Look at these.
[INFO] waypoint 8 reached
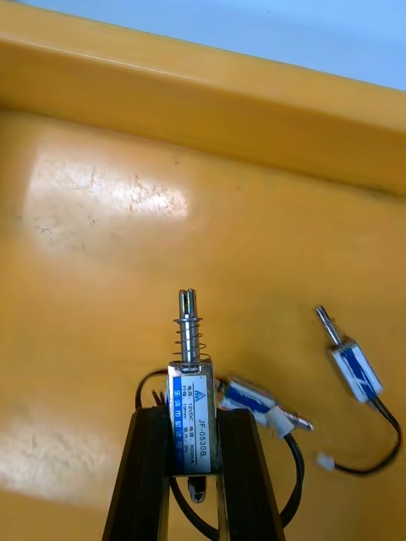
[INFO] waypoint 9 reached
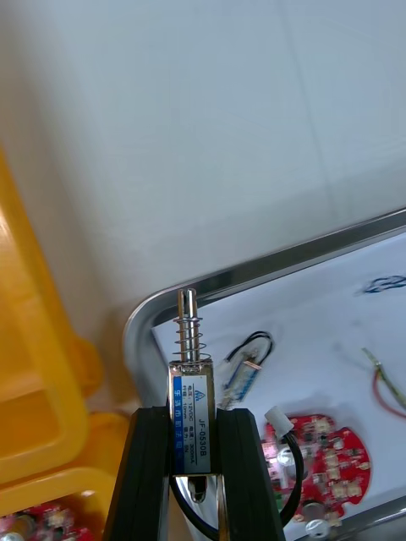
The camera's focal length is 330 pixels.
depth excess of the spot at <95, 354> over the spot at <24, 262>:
0.075 meters.
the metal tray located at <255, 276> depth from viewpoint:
0.209 meters.
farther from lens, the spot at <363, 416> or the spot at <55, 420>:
The spot at <363, 416>.
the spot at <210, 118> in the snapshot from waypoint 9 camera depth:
0.224 meters.
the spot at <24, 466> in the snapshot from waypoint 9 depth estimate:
0.178 meters.
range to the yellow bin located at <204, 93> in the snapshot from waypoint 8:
0.130 meters.
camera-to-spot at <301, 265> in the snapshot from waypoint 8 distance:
0.189 meters.
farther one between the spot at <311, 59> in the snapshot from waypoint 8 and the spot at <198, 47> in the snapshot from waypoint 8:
The spot at <311, 59> in the snapshot from waypoint 8.
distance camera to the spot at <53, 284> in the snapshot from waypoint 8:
0.191 meters.
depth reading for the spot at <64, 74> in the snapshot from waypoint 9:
0.216 meters.
